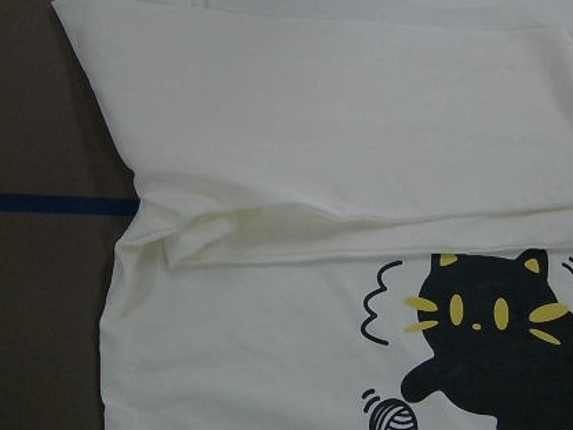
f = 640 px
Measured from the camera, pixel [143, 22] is 40.3cm away.
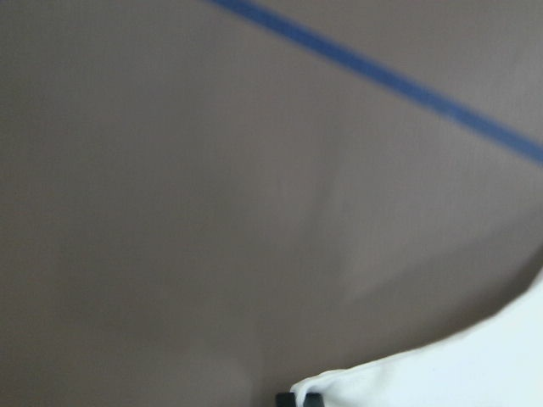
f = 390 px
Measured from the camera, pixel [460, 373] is 18.0cm away.
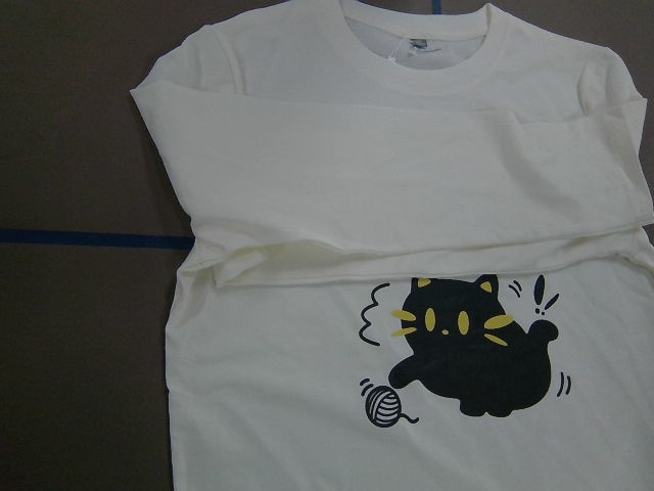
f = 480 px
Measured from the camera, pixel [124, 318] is 34.9cm away.
